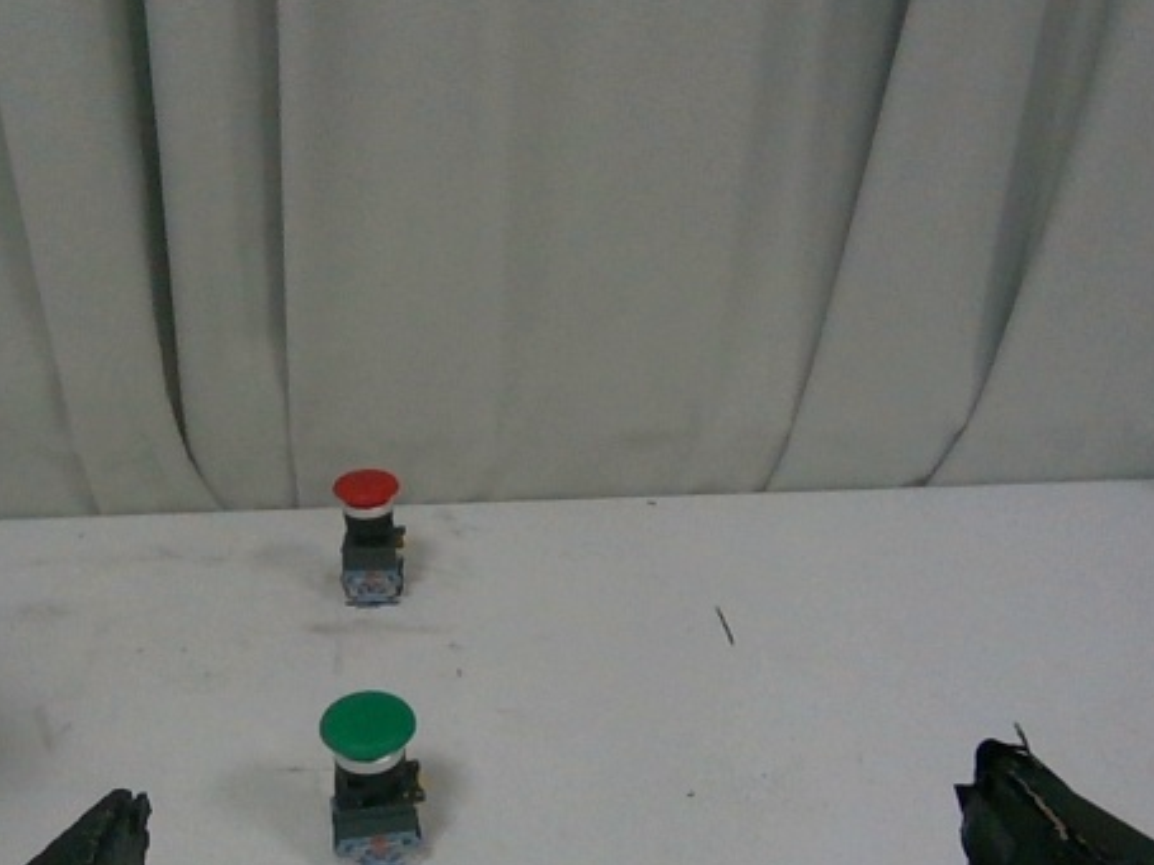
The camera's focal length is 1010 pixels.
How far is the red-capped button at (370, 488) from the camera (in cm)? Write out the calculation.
Real span ≈ 3.8 cm
Endpoints: (333, 488), (399, 488)
Apparent span = 399 - 333 = 66 px
Depth = focal length · real span / apparent span = 1010 · 3.8 / 66 = 58.2 cm
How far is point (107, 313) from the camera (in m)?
0.615
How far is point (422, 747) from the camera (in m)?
0.502
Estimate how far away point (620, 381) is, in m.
0.661
